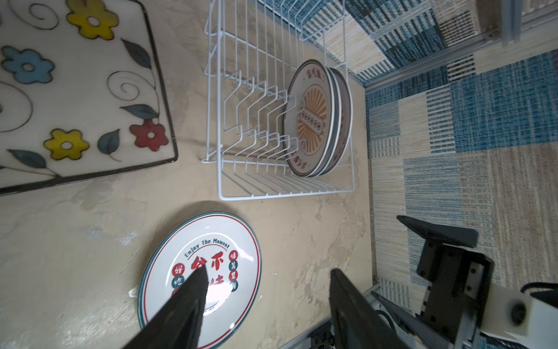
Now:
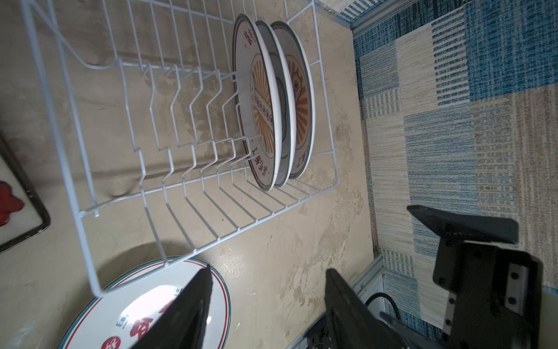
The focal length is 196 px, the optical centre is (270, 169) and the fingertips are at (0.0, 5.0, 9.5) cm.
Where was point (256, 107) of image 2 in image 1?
[302, 121]
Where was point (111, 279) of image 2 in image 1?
[187, 219]
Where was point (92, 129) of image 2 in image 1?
[198, 111]
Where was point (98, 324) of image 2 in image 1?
[174, 249]
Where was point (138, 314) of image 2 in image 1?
[198, 253]
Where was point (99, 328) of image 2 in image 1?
[175, 251]
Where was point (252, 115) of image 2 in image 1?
[295, 127]
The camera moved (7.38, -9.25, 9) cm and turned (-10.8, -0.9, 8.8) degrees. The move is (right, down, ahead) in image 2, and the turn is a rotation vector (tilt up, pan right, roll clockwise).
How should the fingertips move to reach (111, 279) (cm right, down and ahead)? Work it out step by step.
Same point in image 1: (187, 219)
Lens distortion: small
Without the rotation = (187, 219) rotated by (10.8, 0.9, -8.8) degrees = (199, 192)
Parallax in x = 199 − 111 = 88 px
Pixels from centre = 199 − 270 = -71 px
Depth = (focal length × move right − pixels from centre × move ahead) / parallax = (196 × 7.38 − (-71) × 9) / 88 = (1446.48 − (-639)) / 88 = 2085.48 / 88 = 23.7 cm
Right of the camera ≈ -19.2 cm
Down from the camera ≈ 12.4 cm
From the fingertips = (right, down, depth) − fingertips = (-19.2, 12.4, 23.7) − (0.0, 5.0, 9.5) = (-19.2, 7.4, 14.2) cm
Is that point where the fingertips would close? no
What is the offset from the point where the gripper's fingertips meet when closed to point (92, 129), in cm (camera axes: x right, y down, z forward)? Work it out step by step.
Same point in image 1: (198, 111)
Lens distortion: small
Without the rotation = (198, 111) rotated by (10.8, 0.9, -8.8) degrees = (185, 81)
Parallax in x = 185 − 92 = 93 px
Pixels from centre = 185 − 270 = -85 px
Depth = (focal length × move right − pixels from centre × move ahead) / parallax = (196 × 7.38 − (-85) × 9) / 93 = (1446.48 − (-765)) / 93 = 2211.48 / 93 = 23.8 cm
Right of the camera ≈ -21.7 cm
Down from the camera ≈ -4.6 cm
From the fingertips = (right, down, depth) − fingertips = (-21.7, -4.6, 23.8) − (0.0, 5.0, 9.5) = (-21.7, -9.6, 14.3) cm
Is that point where the fingertips would close? no
